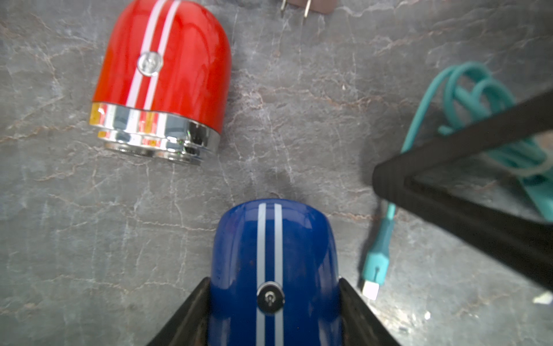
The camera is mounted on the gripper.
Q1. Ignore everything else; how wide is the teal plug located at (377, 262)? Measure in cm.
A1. Maybe 1.1 cm.

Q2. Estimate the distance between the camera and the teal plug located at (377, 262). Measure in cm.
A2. About 10.0 cm from the camera.

